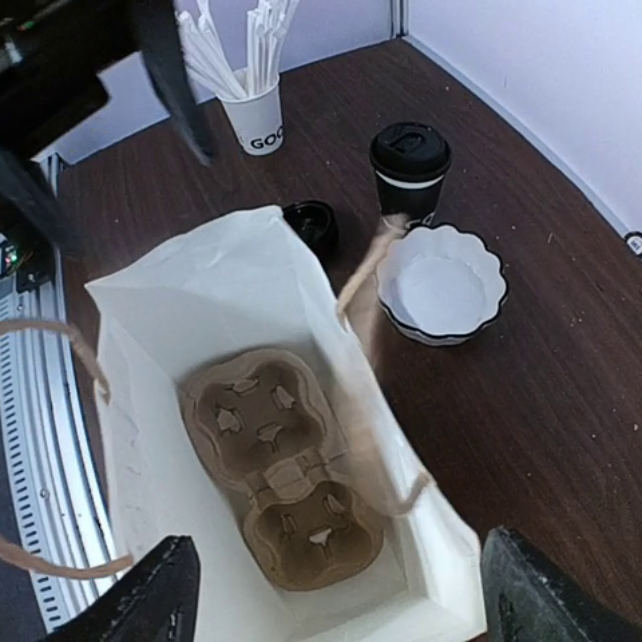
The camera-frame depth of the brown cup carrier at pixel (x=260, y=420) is 37 cm.
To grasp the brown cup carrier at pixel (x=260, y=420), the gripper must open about 10 cm.
